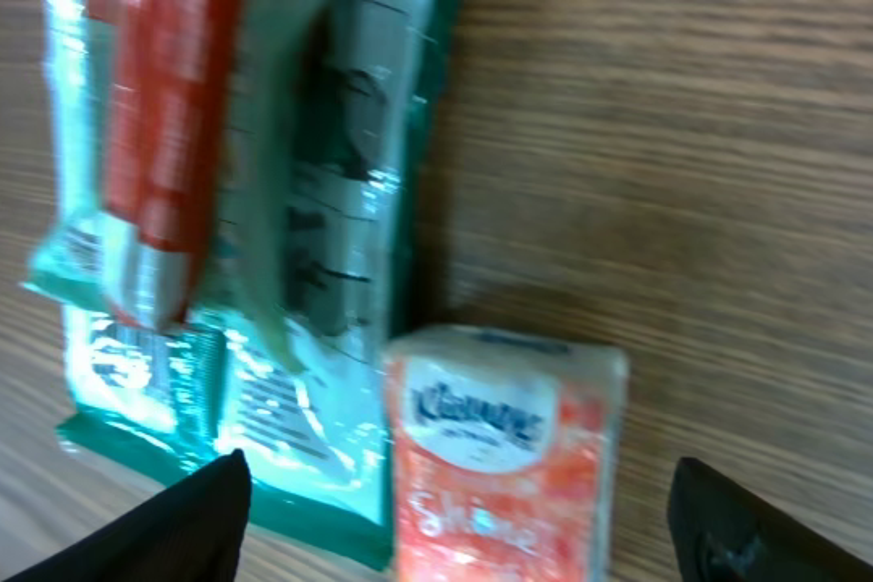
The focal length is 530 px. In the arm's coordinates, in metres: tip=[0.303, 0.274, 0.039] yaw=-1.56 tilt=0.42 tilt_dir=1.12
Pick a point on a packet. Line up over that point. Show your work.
Packet: pixel (505, 398)
Where the gripper would land: (494, 429)
Gap right in the image: about 0.002 m
Gap up in the image: about 0.007 m
Image right, in the arm's axes = (cos(yaw), sin(yaw)) = (cos(-1.56), sin(-1.56)) = (0.011, -1.000)
Image up, in the arm's axes = (-sin(yaw), cos(yaw)) = (1.000, 0.011)
Move = gap right * image right + gap up * image up = 0.002 * (0.011, -1.000) + 0.007 * (1.000, 0.011) = (0.007, -0.002) m
Target = tip + move = (0.303, 0.274) + (0.007, -0.002) = (0.310, 0.272) m
Length of the move = sqrt(0.007^2 + (-0.002)^2) = 0.007 m
Lined up before the move (within 0.02 m)? 0.007 < 0.02, so yes
